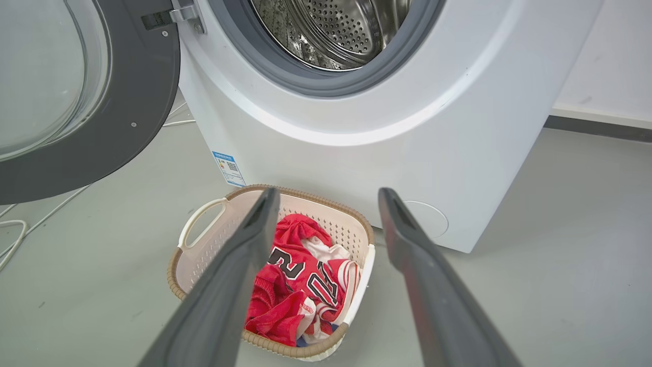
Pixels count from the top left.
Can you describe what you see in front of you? I see a white front-loading washing machine with its door open, and a basket of red and white clothes on the floor in front of it, between my gripper's fingers.
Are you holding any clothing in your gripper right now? No, my gripper is open and empty.
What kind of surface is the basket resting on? A smooth grey floor.
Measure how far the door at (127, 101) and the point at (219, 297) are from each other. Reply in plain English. 18.0 inches
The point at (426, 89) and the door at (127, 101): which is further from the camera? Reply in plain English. the door at (127, 101)
